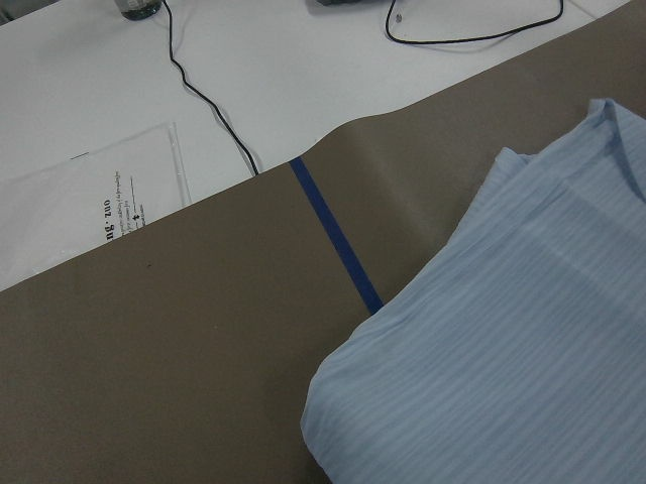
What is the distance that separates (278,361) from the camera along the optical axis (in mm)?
293

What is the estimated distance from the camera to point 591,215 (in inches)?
11.99

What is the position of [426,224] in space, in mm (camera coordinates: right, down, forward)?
(71, -14, 325)

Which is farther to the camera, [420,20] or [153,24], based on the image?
[153,24]

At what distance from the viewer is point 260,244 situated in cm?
34.2

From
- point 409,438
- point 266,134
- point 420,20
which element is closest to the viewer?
point 409,438

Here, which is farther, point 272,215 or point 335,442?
point 272,215

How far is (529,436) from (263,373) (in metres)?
0.153

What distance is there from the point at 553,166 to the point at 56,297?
0.375 metres

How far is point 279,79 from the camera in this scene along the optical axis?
0.602 metres

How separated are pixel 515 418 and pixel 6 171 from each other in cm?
65.1

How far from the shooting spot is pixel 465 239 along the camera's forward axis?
30.7 centimetres

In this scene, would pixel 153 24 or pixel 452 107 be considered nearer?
pixel 452 107

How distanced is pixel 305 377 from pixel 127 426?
11.4 centimetres

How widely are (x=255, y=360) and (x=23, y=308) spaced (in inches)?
7.62

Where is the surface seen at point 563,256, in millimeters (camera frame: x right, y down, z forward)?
(150, 7, 293)

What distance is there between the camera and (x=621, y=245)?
290 mm

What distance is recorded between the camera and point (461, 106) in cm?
37.5

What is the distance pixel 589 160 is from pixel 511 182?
56 mm

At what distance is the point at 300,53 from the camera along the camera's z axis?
2.037 ft

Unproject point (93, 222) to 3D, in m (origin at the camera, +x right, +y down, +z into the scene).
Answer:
(-0.258, -0.025, 0.526)

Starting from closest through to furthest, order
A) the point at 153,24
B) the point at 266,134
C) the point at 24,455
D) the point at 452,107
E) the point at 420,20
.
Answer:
1. the point at 24,455
2. the point at 452,107
3. the point at 266,134
4. the point at 420,20
5. the point at 153,24

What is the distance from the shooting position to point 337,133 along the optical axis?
1.234 ft
